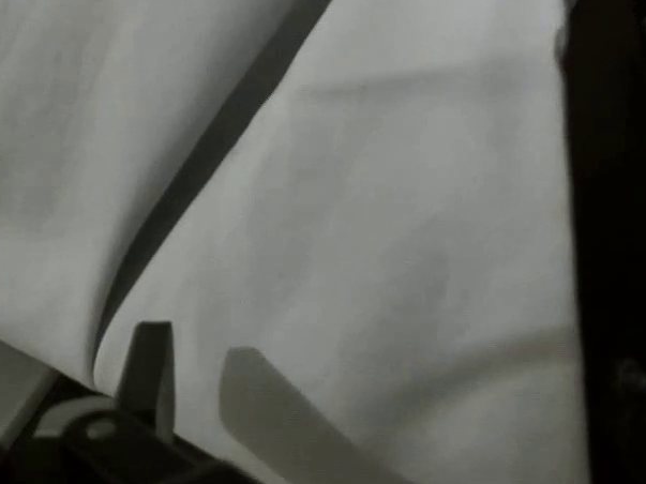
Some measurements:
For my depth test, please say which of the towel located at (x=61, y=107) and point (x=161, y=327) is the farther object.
That's the towel located at (x=61, y=107).

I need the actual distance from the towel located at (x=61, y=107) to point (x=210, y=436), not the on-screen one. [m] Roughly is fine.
About 0.09 metres apart.

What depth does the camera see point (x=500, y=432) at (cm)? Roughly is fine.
16 centimetres, roughly.

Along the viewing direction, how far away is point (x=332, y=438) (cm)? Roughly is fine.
Estimated at 17 centimetres.

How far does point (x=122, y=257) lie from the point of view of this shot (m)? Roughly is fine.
0.18 metres, roughly.

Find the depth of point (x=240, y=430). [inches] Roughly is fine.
7 inches, roughly.

